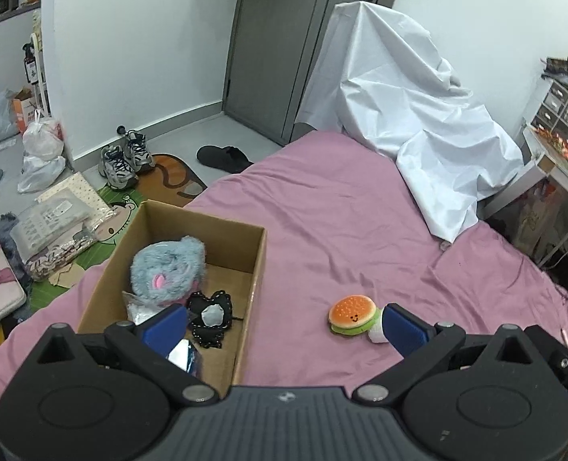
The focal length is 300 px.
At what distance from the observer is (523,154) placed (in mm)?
622

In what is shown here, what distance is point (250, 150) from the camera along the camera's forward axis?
1.38m

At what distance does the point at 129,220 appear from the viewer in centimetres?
94.3

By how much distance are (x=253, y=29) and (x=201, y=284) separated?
1.35 metres

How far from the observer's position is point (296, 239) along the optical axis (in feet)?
1.42

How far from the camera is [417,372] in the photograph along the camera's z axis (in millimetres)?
65

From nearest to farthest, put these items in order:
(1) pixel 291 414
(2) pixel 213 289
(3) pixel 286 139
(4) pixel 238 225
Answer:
(1) pixel 291 414, (4) pixel 238 225, (2) pixel 213 289, (3) pixel 286 139

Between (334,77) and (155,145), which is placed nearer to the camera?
(334,77)

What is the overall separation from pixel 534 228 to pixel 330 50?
83.1 centimetres

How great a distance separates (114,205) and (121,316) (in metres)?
0.83

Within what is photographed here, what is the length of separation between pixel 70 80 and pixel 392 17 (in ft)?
3.67

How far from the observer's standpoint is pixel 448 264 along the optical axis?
1.483ft

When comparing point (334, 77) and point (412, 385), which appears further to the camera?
point (334, 77)

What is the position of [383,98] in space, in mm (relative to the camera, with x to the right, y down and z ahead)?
(249, -332, 668)

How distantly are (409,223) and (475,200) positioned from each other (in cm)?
27.0

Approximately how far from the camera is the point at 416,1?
730 millimetres

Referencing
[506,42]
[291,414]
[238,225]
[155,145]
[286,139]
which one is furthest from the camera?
[286,139]

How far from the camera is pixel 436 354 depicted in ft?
0.23

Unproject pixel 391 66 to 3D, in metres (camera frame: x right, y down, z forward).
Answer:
(0.291, -0.448, 0.688)

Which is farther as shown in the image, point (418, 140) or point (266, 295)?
point (418, 140)

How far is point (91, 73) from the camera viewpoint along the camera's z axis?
862 mm

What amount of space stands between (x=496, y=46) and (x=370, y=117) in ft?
1.92

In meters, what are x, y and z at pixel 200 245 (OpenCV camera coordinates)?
(-0.093, 0.016, 0.324)
